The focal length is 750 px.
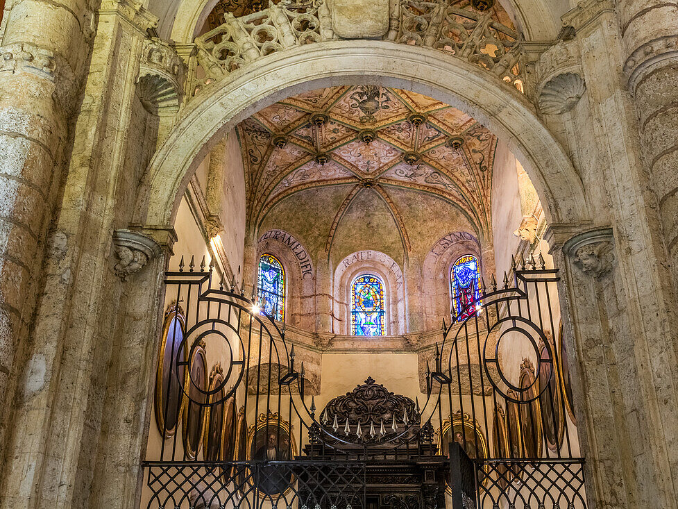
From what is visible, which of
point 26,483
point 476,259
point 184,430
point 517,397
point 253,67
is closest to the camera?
point 26,483

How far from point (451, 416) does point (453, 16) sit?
4965 millimetres

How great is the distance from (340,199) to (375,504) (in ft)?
24.7

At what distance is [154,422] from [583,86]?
216 inches

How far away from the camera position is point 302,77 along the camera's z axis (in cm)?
728

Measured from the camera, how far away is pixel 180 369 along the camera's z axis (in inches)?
349

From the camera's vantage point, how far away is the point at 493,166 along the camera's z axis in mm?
14610

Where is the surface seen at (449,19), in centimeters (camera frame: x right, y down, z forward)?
(112, -238, 763)

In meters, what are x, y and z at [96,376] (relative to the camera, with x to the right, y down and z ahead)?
(-1.85, 0.93, 5.73)

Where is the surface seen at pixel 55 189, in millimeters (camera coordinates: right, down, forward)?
(-2195, -500, 5832)

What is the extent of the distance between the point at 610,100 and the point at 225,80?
11.5 ft

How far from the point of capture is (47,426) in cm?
508

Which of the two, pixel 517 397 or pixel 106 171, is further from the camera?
pixel 517 397

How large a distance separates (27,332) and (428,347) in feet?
36.1

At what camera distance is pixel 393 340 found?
1585 centimetres

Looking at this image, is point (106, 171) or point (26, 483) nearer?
point (26, 483)

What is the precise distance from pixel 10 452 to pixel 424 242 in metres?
12.6

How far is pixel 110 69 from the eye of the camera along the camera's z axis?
6561mm

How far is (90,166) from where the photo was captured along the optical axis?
6.03 metres

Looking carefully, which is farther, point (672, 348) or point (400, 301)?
point (400, 301)

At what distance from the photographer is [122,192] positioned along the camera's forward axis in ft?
20.8

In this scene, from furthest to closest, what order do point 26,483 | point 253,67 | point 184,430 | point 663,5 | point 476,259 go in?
point 476,259 > point 184,430 > point 253,67 > point 663,5 > point 26,483

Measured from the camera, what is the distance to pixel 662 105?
570 centimetres
